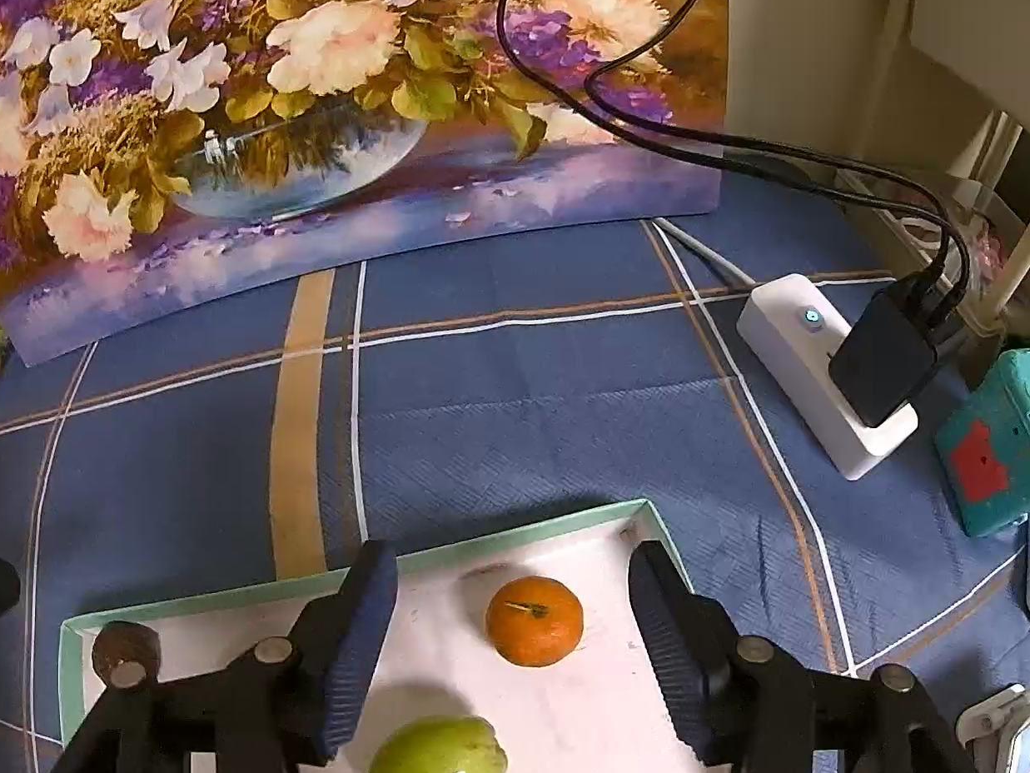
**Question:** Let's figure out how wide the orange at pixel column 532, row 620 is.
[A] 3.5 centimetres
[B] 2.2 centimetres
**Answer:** A

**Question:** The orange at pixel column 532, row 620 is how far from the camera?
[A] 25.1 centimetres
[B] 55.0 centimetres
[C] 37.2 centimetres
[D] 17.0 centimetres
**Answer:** D

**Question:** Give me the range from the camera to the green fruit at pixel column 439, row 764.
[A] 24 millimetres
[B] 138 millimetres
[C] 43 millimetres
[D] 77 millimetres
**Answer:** B

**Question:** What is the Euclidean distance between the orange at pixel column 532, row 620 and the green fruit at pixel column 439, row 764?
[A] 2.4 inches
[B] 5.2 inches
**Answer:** A

